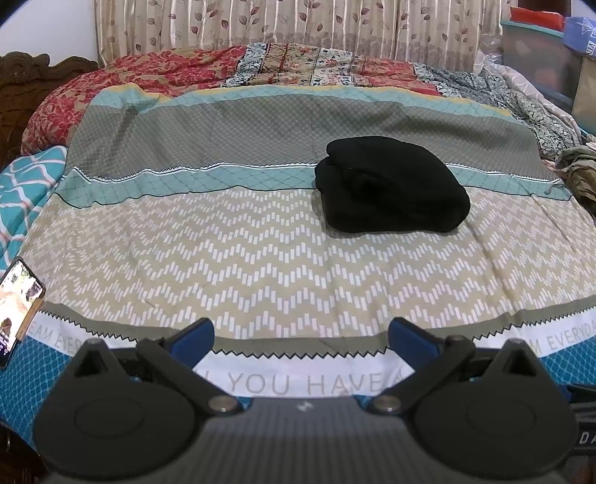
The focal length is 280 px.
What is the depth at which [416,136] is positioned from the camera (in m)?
0.587

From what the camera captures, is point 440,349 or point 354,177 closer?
point 440,349

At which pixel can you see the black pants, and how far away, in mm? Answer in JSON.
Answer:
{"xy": [392, 185], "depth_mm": 332}

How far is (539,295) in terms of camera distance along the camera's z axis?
25.9 cm

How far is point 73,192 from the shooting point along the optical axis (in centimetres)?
45.5

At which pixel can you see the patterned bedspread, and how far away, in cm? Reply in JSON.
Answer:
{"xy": [242, 267], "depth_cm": 32.0}

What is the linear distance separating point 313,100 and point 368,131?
0.494 ft

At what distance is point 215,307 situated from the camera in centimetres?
27.6

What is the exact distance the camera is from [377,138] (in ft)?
1.474

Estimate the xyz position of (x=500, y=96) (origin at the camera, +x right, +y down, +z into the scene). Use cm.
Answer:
(78.7, -64.4, 77.4)

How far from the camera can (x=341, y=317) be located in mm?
271

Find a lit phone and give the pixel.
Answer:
(19, 309)

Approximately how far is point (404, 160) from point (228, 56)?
0.857 meters

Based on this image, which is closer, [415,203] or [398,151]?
[415,203]

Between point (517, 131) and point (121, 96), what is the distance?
1.143 meters

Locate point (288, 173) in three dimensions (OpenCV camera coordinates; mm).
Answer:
(-30, -149, 485)

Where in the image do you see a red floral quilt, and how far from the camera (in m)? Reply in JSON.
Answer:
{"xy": [179, 77], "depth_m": 0.736}

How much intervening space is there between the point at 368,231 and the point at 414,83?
0.709 m

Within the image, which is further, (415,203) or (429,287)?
(415,203)

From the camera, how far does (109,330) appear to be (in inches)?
9.47

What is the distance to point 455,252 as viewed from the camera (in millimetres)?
333
